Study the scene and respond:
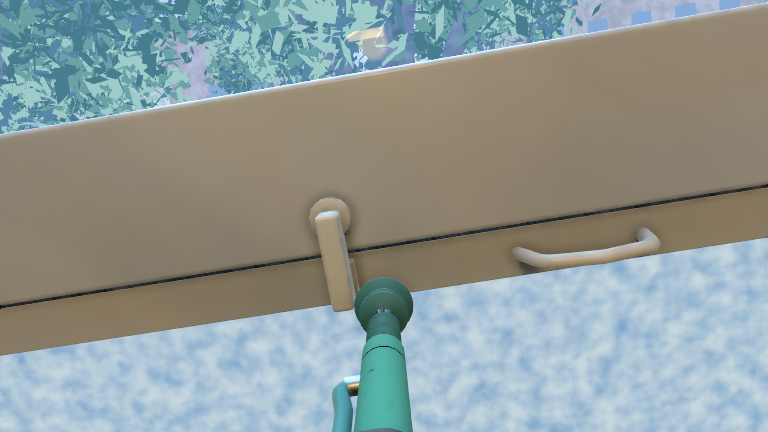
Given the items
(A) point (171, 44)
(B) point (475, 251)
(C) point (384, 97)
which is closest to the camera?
(C) point (384, 97)

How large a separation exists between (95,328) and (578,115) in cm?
35.3

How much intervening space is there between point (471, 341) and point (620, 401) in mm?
128

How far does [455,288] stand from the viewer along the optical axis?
11.65 inches

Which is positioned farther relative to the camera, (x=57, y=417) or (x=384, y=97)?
(x=57, y=417)

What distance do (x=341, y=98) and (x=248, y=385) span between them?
0.739 feet

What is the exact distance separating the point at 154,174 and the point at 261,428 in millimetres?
208

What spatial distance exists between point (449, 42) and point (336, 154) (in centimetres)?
506.1

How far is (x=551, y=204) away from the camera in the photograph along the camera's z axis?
0.852 feet

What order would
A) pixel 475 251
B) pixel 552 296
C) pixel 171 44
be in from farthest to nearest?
pixel 171 44, pixel 552 296, pixel 475 251

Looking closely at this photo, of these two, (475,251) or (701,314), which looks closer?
(475,251)

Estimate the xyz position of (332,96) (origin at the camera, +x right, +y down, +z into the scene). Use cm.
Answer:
(-3.1, -7.3, 24.7)

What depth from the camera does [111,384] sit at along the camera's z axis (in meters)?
0.311

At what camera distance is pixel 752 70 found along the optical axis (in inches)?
9.62

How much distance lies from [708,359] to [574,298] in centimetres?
11.6

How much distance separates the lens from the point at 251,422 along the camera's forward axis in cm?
31.7

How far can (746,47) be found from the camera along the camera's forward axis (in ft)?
0.793

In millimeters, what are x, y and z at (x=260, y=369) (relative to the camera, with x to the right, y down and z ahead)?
(-94, 117, 308)

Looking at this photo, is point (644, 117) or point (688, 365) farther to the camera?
point (688, 365)

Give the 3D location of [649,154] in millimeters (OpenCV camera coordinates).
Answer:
(166, -38, 254)

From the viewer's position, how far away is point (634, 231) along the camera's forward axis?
0.271 metres

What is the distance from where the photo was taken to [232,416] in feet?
1.037

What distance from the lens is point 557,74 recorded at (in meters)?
0.245
